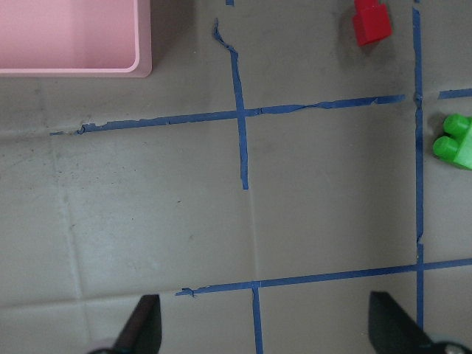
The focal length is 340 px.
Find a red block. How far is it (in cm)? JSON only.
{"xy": [371, 21], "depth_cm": 40.9}
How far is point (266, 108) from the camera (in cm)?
45.0
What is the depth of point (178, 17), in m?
0.430
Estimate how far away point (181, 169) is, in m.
0.459
